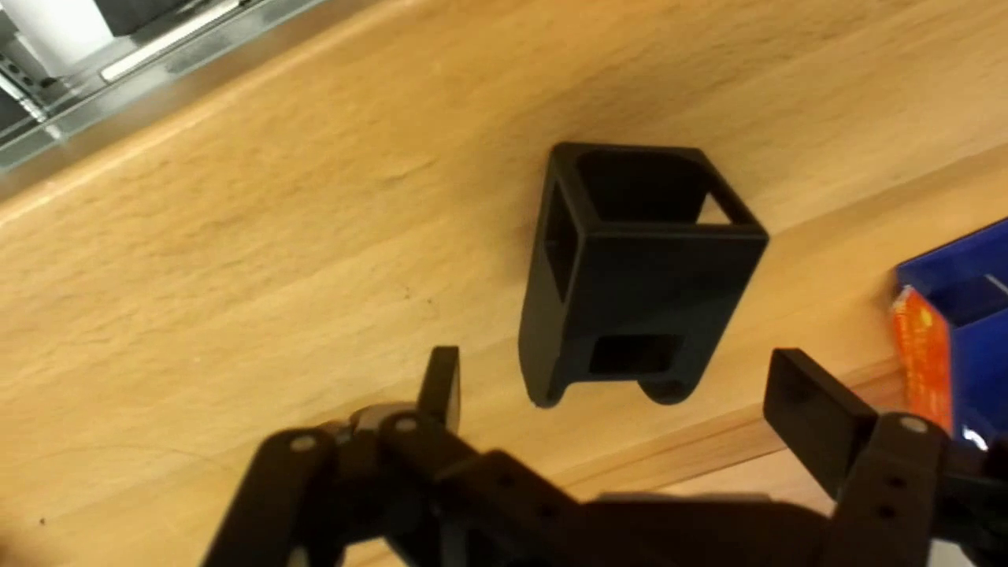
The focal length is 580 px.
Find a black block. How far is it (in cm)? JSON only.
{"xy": [642, 287], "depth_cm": 13.9}
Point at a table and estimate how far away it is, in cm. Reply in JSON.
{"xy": [339, 268], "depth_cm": 17.9}
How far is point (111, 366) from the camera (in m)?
0.194
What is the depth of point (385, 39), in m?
0.137
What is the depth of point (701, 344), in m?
0.156
